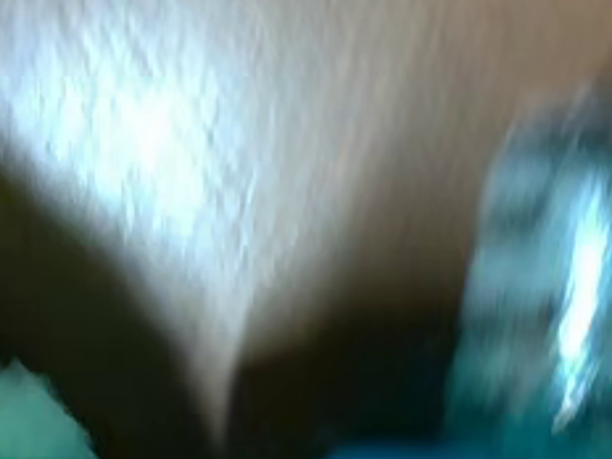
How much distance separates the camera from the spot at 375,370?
11.8 cm
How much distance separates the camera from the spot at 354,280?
11.6 cm
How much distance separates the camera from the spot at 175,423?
12.5 cm
